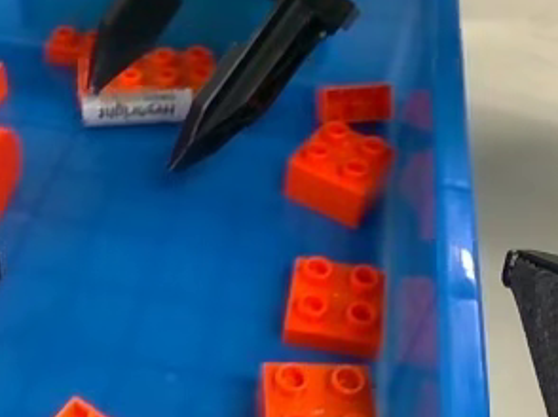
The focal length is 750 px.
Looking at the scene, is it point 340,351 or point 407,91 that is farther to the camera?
point 407,91

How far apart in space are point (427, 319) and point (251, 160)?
0.397ft

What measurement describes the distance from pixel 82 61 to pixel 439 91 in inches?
6.05

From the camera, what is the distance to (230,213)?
0.267 meters

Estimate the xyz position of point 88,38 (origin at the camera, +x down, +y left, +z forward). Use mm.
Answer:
(-75, 85, 324)

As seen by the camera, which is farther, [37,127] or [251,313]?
[37,127]

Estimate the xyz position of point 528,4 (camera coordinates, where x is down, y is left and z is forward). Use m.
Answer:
(-0.115, -0.139, 0.441)

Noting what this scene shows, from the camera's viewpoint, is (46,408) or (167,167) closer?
(46,408)

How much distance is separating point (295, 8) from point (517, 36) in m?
0.203

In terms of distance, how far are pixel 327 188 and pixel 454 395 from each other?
0.116 metres

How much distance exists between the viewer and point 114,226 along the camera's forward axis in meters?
0.257

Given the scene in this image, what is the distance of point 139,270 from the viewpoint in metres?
0.244

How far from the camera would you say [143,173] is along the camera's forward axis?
0.912 ft

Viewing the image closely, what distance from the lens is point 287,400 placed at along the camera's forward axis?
0.196 metres

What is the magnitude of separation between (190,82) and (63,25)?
7.2cm

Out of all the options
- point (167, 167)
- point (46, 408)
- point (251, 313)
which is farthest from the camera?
point (167, 167)

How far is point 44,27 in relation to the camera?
0.330m

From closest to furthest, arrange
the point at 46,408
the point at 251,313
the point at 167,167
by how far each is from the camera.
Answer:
the point at 46,408 < the point at 251,313 < the point at 167,167

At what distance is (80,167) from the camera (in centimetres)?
27.6

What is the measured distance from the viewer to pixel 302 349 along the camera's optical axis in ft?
0.752

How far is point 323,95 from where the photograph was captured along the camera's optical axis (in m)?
0.303

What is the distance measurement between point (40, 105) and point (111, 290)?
10.6 centimetres

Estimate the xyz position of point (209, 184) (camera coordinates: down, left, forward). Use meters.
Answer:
(-0.008, 0.026, 0.276)
